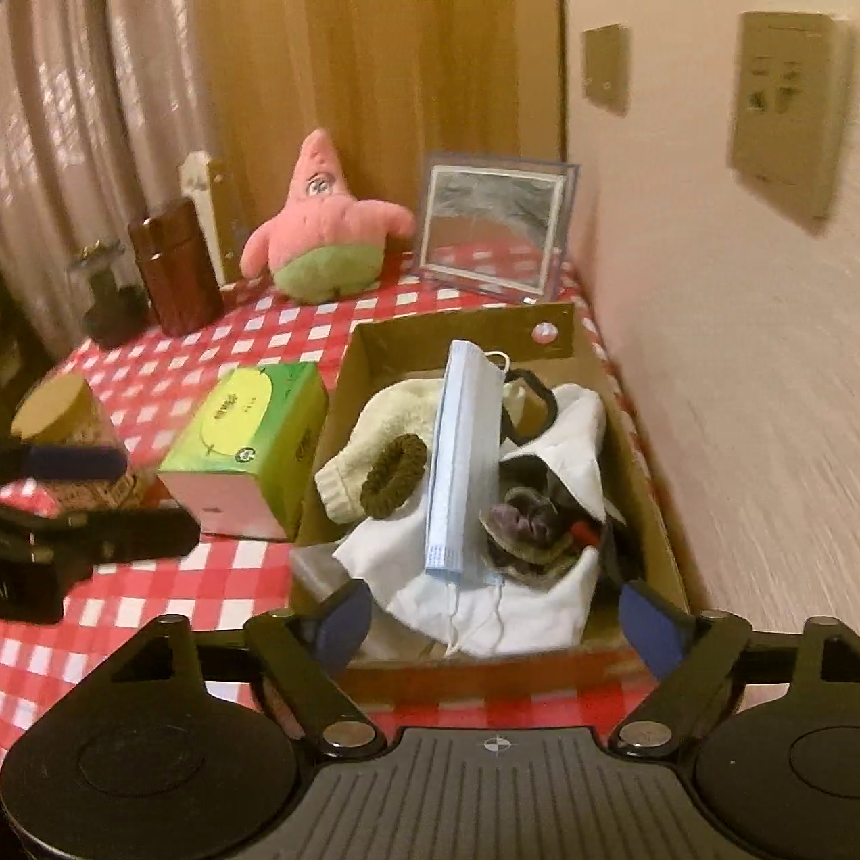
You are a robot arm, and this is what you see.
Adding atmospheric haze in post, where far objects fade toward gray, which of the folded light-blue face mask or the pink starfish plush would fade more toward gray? The pink starfish plush
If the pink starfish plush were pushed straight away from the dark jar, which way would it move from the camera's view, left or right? Right
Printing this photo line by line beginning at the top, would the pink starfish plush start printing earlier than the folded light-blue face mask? Yes
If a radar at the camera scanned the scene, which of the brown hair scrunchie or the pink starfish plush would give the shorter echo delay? The brown hair scrunchie
